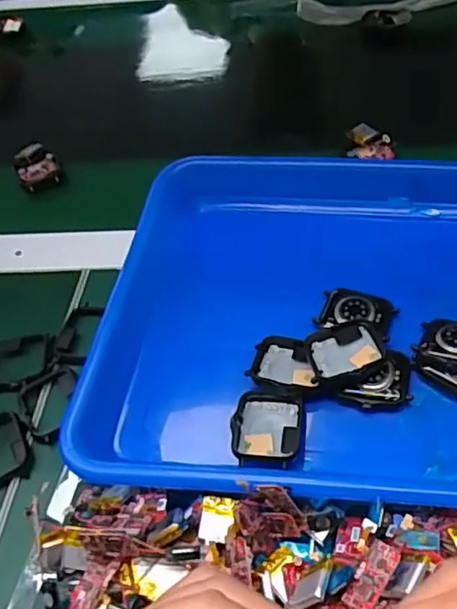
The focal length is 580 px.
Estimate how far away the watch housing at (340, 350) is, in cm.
33.2
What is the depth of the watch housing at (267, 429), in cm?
31.2
